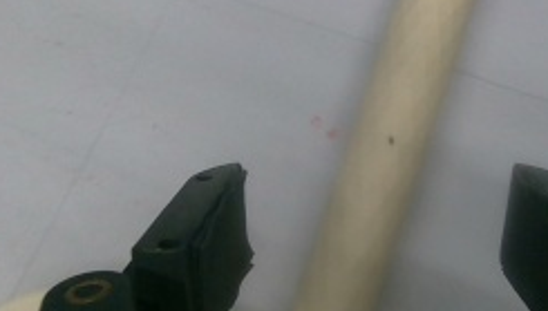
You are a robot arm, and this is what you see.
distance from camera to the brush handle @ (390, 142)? 133 mm.
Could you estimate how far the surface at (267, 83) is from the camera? 158 mm.
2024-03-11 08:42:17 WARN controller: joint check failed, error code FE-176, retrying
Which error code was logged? FE-176
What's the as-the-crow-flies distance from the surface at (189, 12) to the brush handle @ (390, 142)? 82 mm.
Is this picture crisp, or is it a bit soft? It's a bit soft and blurry, with muted lighting.
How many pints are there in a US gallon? 8 pints
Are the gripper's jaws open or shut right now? The gripper is open, with a wide gap between its jaws.
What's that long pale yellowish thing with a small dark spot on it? A rod that looks wooden
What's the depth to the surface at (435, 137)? 147 mm.
